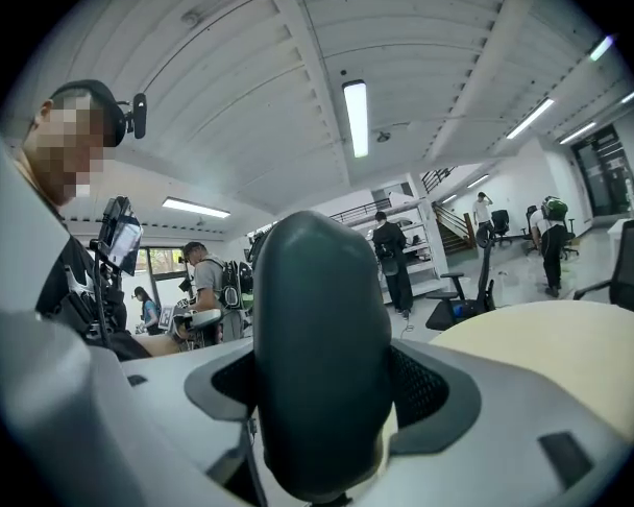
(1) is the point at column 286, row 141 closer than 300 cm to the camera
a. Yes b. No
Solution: a
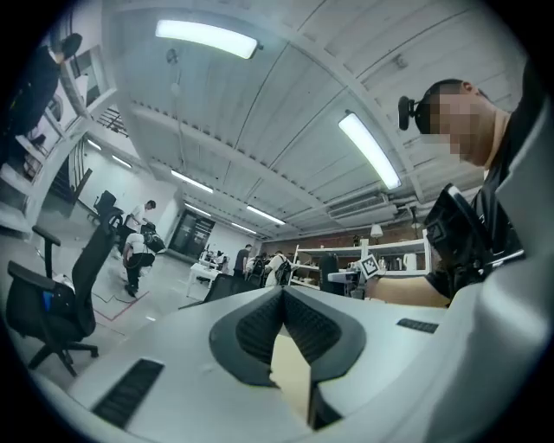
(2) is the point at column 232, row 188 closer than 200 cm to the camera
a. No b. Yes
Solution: a
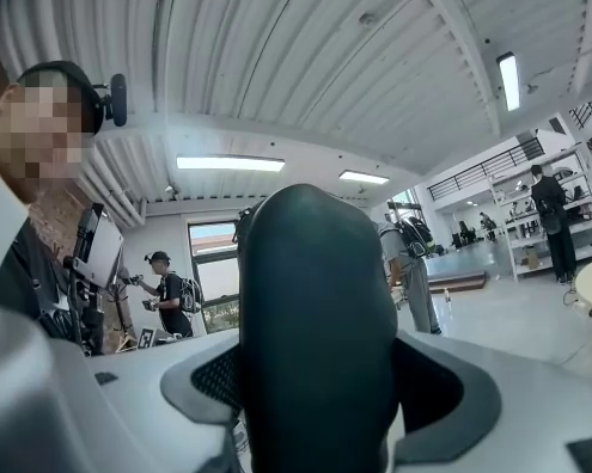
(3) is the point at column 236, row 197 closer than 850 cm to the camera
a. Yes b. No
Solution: a
